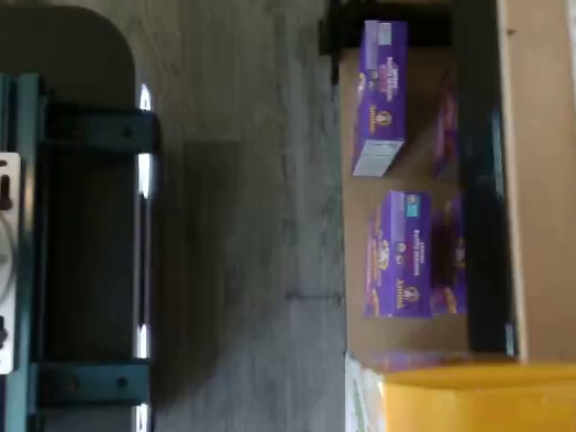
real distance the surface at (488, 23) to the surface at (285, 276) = 715 mm
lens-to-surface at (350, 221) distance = 934 mm
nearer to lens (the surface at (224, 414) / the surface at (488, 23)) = the surface at (488, 23)
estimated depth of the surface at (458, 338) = 900 mm
